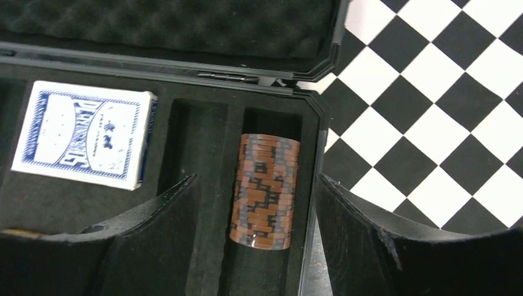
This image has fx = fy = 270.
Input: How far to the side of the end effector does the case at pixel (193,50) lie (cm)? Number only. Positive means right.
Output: -4.6
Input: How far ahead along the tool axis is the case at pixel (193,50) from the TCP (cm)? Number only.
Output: 9.3
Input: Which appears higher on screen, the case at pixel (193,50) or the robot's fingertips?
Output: the case at pixel (193,50)
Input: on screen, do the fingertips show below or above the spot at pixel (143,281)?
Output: above
